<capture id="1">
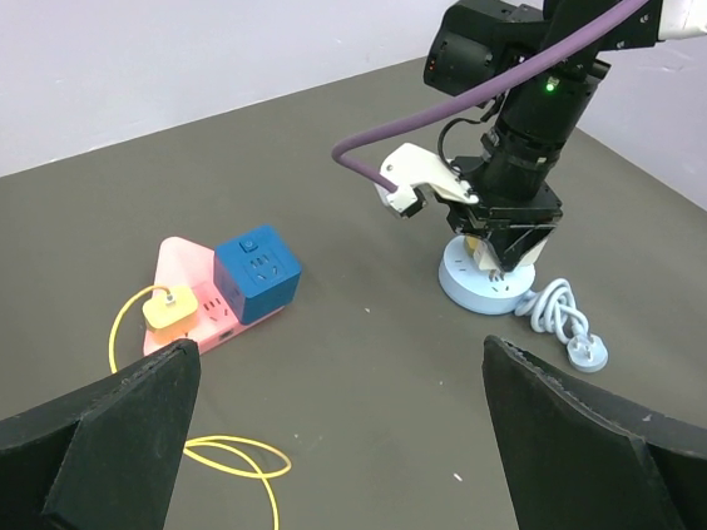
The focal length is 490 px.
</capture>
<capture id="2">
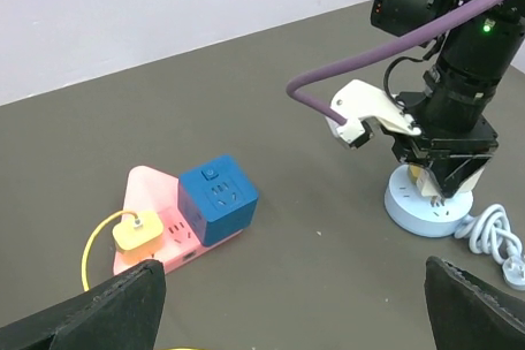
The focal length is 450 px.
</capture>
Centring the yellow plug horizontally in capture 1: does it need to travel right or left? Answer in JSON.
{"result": "right"}
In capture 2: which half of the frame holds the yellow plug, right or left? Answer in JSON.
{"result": "left"}
